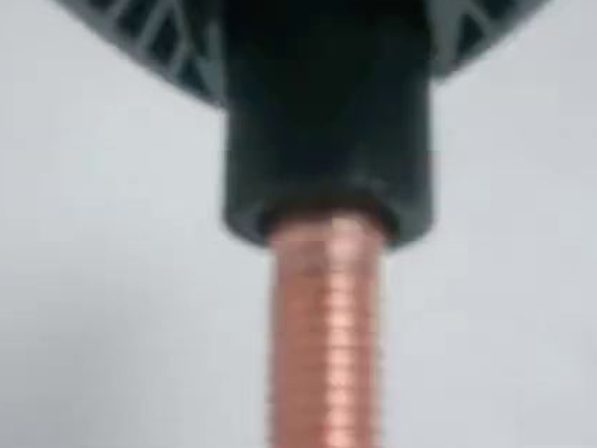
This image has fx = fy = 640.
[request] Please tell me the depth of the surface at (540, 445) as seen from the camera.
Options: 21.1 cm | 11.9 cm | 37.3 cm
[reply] 21.1 cm
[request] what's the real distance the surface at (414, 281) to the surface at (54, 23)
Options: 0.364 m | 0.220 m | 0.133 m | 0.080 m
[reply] 0.133 m
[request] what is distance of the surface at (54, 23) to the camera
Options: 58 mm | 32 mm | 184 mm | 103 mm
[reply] 184 mm
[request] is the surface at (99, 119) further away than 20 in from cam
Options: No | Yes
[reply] No
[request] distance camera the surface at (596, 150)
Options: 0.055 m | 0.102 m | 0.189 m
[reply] 0.189 m
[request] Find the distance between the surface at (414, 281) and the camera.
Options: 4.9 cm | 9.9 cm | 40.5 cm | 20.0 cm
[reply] 20.0 cm
